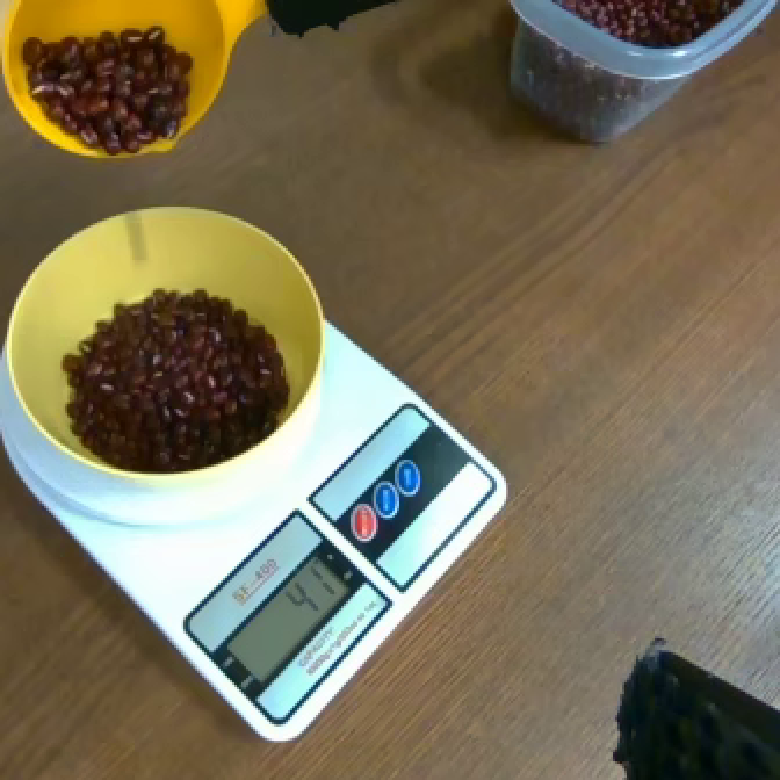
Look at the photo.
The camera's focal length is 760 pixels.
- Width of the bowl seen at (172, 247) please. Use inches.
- 4.6 in
